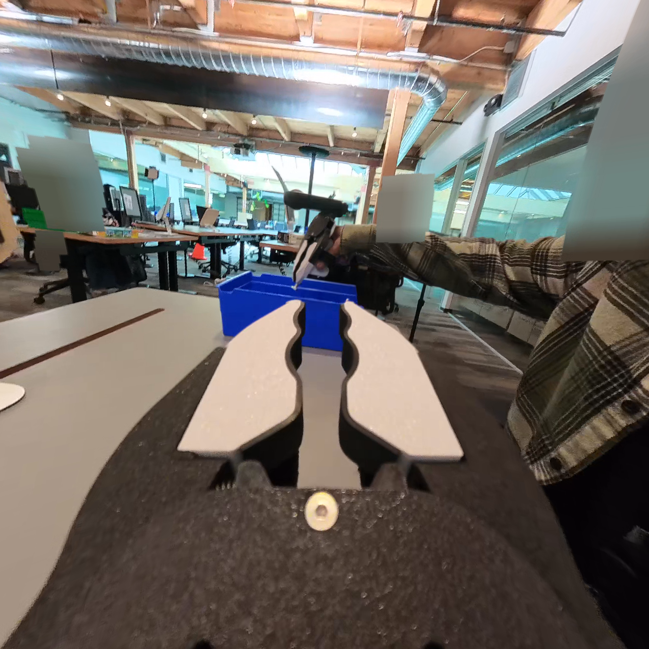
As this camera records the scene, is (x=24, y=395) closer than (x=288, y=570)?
No

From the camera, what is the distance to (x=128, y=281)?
9.412 ft

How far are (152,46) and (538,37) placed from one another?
4144 mm

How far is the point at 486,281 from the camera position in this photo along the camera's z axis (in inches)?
19.65

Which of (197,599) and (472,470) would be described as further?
(472,470)

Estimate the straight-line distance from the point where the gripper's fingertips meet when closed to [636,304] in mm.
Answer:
349

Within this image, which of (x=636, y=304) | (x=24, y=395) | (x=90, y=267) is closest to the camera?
(x=636, y=304)

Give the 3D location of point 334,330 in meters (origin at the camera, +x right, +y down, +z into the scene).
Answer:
(0.019, 0.011, 0.527)

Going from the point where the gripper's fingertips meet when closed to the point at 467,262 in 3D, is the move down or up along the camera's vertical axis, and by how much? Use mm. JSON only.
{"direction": "up", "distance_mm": 104}

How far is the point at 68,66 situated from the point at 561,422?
6.258 meters

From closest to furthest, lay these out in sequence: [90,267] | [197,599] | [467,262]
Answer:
[197,599], [467,262], [90,267]

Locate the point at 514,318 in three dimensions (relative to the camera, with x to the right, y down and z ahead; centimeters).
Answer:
(217.3, -6.8, 311.1)

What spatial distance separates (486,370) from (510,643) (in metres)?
2.754

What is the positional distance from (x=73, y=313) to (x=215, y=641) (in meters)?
0.719

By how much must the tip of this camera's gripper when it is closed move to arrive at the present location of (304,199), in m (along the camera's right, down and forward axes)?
(-0.036, -0.221, 0.360)

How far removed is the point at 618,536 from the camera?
8.59 inches

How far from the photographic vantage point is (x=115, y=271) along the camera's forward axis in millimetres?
2711

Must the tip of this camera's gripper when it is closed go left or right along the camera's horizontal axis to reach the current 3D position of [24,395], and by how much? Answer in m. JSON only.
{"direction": "left", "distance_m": 0.346}

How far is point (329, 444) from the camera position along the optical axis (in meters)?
0.305

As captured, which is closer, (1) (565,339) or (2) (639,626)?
(2) (639,626)

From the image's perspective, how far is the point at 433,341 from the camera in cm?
290.6

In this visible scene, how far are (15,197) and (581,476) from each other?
12.142ft

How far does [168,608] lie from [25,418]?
0.384 meters

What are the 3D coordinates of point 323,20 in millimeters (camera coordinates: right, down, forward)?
(-10, -3487, 3120)

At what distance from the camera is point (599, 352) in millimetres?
284

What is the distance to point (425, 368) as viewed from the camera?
8.8 cm

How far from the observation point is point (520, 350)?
2896mm
